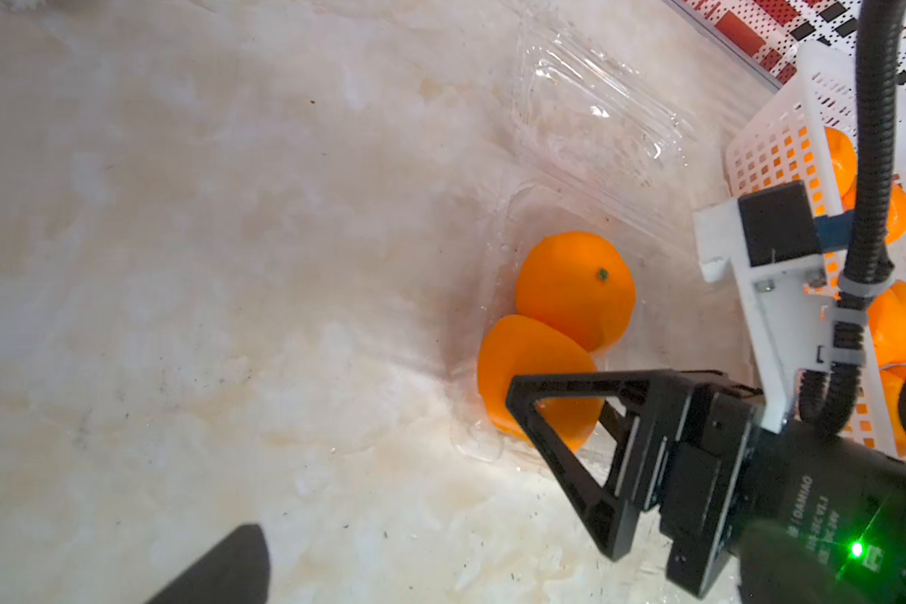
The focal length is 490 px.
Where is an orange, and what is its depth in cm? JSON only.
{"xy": [575, 287], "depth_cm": 28.2}
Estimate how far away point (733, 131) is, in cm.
49.6
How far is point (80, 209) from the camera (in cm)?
21.5
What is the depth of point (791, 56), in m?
0.60
